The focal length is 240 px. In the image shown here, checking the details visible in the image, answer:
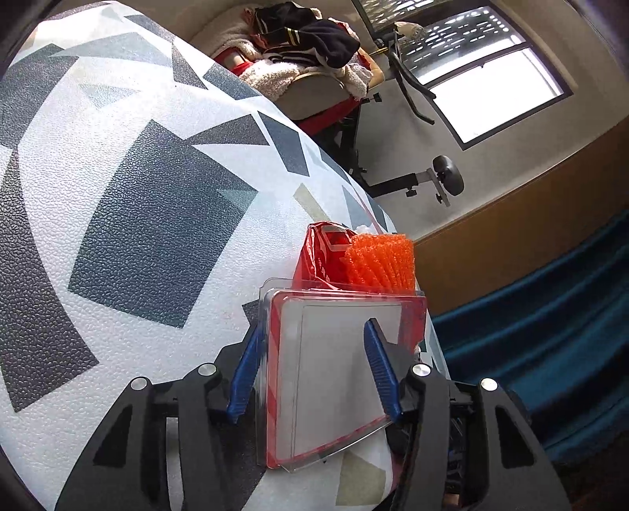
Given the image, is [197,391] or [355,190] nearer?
[197,391]

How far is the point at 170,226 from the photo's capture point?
4.93 inches

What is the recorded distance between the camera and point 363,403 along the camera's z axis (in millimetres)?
133

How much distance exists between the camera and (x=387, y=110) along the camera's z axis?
118.8cm

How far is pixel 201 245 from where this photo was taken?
13.9 centimetres

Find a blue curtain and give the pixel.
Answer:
(550,334)

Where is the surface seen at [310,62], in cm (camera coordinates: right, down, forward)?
(-0.8, -62.9, 57.5)

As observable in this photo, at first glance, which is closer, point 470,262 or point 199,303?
point 199,303

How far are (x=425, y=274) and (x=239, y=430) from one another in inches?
32.18

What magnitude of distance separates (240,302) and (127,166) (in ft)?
0.38

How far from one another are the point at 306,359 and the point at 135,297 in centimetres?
8.8

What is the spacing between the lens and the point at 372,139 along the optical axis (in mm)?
1268

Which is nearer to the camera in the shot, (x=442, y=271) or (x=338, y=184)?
(x=338, y=184)

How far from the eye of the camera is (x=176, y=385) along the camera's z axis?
0.07 meters

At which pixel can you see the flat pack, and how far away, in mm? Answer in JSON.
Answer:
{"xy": [333, 392], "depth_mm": 118}

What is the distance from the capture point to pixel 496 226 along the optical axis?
0.64m

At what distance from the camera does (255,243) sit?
0.595 feet

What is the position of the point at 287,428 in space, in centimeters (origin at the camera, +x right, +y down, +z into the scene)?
(-1.3, 8.3, 10.0)

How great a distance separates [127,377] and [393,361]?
11.3cm

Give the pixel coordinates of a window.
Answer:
(490,83)
